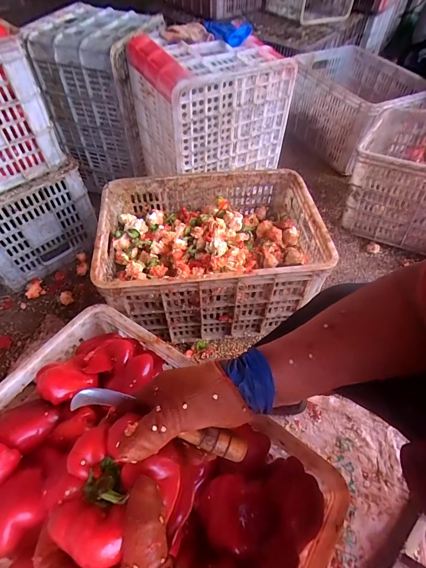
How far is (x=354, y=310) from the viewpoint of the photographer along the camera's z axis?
1.037 feet

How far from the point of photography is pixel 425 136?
114.5cm

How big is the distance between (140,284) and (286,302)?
0.354 m

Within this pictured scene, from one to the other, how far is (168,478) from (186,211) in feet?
2.399

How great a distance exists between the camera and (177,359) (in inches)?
21.15

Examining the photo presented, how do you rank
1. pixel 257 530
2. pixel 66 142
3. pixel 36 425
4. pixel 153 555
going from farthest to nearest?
pixel 66 142 → pixel 36 425 → pixel 257 530 → pixel 153 555

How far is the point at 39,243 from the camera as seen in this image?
0.928 meters

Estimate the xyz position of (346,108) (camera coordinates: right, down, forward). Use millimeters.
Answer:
(515, -680, 1218)

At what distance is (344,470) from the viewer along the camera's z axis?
0.689m

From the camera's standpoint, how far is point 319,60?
1.332 m

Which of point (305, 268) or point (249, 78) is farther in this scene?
point (249, 78)

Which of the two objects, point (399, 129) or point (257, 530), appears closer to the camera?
point (257, 530)

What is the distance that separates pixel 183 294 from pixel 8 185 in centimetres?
53.2

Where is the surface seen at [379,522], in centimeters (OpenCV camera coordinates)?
(33.5, 47.9, 63.3)

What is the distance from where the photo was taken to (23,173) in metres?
0.800

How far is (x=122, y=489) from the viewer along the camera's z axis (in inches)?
10.24

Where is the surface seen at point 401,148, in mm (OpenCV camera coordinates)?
(719, -518, 1202)

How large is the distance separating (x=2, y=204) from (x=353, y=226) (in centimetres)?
105.9

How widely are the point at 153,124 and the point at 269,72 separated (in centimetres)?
34.0

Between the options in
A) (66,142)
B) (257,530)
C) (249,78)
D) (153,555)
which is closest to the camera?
(153,555)

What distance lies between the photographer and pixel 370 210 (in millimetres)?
1032

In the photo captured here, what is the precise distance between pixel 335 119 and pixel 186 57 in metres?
0.779

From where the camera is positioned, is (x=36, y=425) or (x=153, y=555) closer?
(x=153, y=555)
